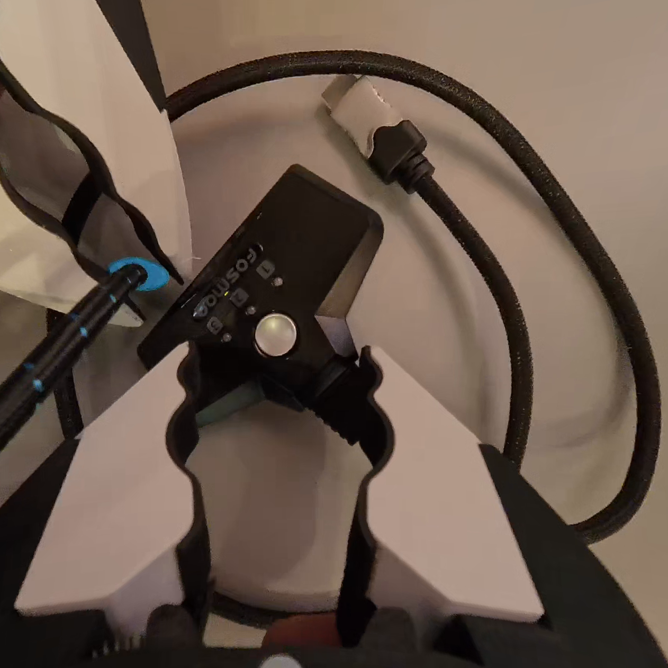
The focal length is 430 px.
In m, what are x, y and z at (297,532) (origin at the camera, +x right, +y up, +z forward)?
(-0.016, -0.082, 0.164)

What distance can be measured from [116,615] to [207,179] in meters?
0.17

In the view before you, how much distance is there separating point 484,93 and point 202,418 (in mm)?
184

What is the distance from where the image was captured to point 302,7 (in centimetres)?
20.5

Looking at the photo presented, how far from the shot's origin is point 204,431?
16.5 cm

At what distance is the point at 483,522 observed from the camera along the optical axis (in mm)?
75

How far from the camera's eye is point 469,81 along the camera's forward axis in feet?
0.69

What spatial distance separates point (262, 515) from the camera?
0.535ft

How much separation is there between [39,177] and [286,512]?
0.565 feet

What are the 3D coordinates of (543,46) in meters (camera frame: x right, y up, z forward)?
(0.088, 0.122, 0.220)

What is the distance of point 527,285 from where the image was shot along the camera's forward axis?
7.86 inches

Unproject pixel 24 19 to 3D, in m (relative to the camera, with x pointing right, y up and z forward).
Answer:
(-0.069, 0.068, 0.096)

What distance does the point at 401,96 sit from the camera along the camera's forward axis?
0.674ft

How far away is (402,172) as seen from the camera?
7.30 inches

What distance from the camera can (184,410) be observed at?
0.10 meters
